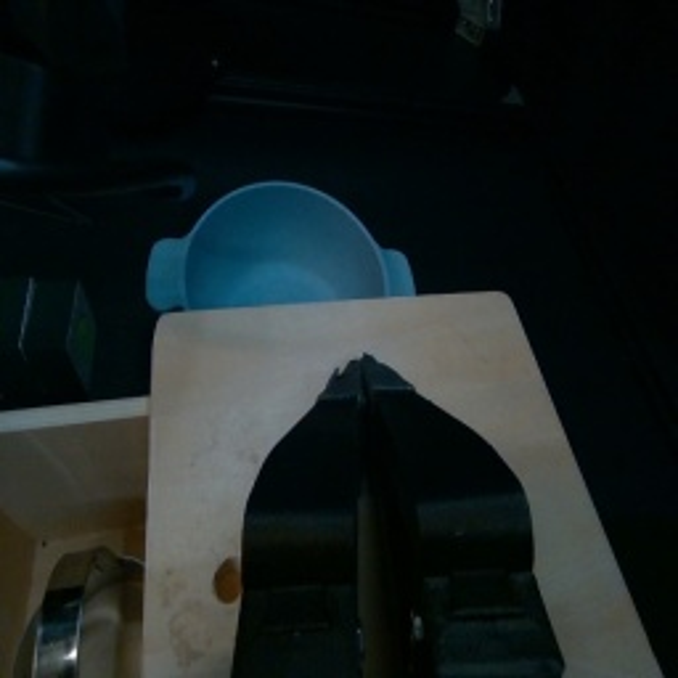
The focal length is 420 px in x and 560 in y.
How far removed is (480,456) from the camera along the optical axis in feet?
0.274

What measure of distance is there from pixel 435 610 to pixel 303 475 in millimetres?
30

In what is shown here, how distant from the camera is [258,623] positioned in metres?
0.069

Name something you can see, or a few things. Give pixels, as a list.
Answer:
- wooden box (491, 438)

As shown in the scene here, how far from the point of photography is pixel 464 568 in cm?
7.1

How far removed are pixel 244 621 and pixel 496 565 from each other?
0.044 meters

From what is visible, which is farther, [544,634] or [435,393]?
[435,393]

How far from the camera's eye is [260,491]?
0.254 feet

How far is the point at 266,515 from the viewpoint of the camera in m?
0.073

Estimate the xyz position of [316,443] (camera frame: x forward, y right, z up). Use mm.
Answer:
(92, -4, -17)

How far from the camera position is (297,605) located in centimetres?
7.0

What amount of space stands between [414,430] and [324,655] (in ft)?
0.137

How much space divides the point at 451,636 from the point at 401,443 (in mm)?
31

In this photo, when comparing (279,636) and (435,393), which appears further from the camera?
(435,393)

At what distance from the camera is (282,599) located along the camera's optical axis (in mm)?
71

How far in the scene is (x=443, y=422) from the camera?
0.317 feet

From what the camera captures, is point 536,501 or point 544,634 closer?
point 544,634

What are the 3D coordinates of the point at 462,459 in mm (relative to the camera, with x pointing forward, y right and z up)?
(83, 25, -18)
